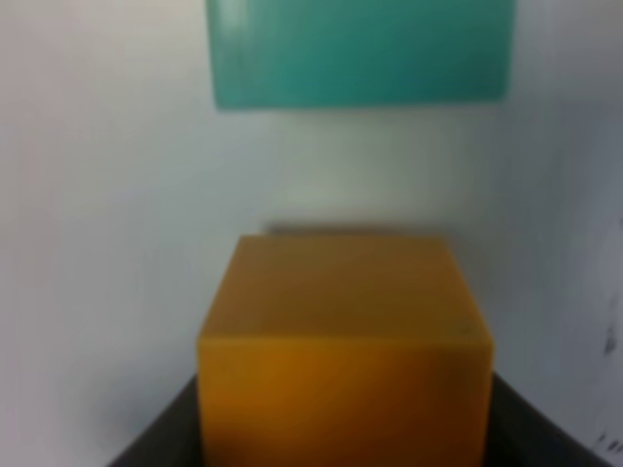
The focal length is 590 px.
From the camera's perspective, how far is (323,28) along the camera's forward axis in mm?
111

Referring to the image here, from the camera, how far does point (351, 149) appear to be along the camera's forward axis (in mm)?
117

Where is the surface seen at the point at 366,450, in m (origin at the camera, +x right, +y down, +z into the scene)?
(0.008, 0.034, 0.095)

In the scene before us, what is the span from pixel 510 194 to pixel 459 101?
22 millimetres

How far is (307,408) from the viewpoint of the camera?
9.2cm

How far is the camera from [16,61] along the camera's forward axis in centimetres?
11.0

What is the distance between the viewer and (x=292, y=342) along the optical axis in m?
0.089

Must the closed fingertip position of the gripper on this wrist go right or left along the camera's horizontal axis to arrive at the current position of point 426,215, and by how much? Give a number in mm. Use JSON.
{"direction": "right", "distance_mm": 21}

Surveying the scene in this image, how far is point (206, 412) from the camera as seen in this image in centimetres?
9.3

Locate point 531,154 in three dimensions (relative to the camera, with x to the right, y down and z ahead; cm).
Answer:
(4.3, -1.6, 11.8)

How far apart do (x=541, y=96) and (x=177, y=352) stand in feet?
0.300

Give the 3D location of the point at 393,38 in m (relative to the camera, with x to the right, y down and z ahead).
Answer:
(0.015, -0.037, 0.112)

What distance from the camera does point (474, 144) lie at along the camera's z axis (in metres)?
0.117

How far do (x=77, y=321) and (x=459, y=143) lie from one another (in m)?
0.087

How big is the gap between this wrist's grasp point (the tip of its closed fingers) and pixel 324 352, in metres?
0.033

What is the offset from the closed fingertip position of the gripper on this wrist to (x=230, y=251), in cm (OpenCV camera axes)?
(-2.0, -2.6, 0.3)

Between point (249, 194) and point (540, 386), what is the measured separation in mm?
64

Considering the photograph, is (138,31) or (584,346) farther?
(584,346)

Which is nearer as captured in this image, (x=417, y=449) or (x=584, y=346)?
(x=417, y=449)

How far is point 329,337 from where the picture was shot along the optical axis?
89 mm

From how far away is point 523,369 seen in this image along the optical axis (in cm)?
11.1

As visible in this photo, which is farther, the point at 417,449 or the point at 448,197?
the point at 448,197

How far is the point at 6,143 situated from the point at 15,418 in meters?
0.062
